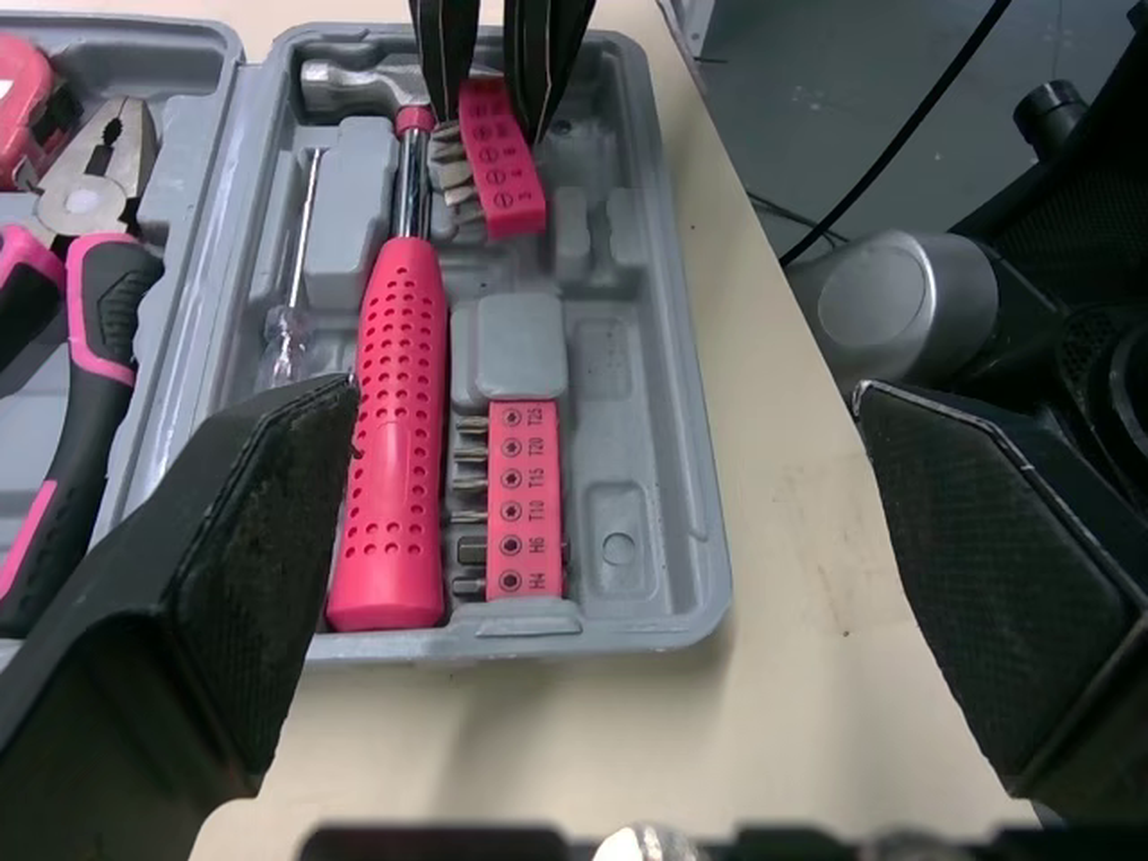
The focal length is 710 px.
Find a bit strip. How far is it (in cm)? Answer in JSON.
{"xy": [521, 494], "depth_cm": 15.4}
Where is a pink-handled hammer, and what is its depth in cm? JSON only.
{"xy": [399, 433], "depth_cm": 15.6}
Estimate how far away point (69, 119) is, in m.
0.21
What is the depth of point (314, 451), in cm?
8.2
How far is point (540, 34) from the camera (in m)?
0.18
